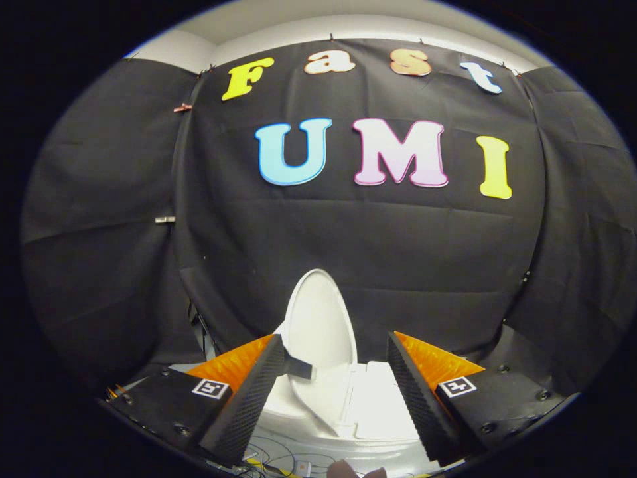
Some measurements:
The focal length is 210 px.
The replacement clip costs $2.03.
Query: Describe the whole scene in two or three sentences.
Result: A fisheye camera looks out over a gripper with two dark, ridged jaws, orange parts and square black-and-white markers. Between the jaws is a white object with a raised, rounded panel. Behind it hangs black cloth with colourful letters spelling "Fast UMI".
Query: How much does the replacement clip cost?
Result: The replacement clip costs $2.03.
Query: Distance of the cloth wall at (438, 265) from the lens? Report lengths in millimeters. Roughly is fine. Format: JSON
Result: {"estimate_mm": 802}
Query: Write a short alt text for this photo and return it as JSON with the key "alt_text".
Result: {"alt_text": "Fisheye view of a two-jawed gripper at a white object, with colourful letters on a black cloth backdrop"}
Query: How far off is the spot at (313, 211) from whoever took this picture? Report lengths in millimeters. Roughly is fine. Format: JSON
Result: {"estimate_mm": 874}
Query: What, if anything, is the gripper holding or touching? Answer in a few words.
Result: The edge of a white, rounded object
